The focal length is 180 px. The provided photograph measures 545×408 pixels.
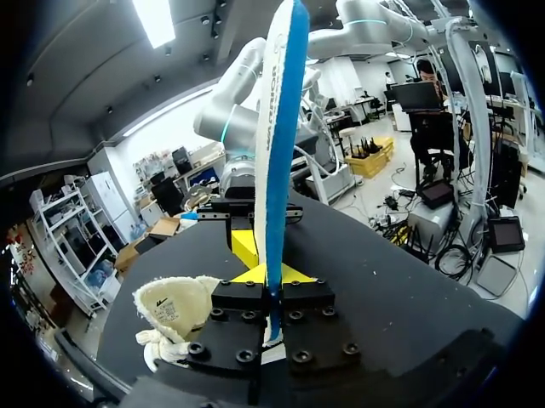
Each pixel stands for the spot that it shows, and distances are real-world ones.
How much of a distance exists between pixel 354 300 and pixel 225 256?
271mm

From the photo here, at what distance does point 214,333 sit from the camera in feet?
0.178

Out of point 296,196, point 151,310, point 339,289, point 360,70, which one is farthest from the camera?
point 360,70

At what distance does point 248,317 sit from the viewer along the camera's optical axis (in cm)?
6.4

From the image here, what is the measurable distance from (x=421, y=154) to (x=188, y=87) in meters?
4.585

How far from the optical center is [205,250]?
410 millimetres

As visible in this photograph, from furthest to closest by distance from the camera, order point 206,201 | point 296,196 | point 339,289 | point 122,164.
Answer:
point 122,164 → point 206,201 → point 296,196 → point 339,289

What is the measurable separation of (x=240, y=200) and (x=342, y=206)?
5.398 feet

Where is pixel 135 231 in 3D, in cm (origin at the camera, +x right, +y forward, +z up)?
(-284.6, 286.0, -66.6)

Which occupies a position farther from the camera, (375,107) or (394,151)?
(375,107)

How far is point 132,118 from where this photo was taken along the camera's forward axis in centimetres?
299.9

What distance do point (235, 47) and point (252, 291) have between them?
16.381 feet

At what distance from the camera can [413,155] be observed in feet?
6.391

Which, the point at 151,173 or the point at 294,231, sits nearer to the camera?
the point at 294,231

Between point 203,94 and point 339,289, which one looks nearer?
point 339,289

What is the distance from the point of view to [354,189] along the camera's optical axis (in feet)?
6.167

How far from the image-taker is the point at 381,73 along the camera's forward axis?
14.950ft

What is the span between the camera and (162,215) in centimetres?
328.5

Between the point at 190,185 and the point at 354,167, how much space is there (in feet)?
11.874

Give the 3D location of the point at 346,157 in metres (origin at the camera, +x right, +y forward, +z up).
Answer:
(0.904, 2.100, 0.526)

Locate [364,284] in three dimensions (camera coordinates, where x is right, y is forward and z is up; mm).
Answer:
(110, 183, -105)

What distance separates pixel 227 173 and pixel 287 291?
0.261m

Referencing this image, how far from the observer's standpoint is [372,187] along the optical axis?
1756 millimetres
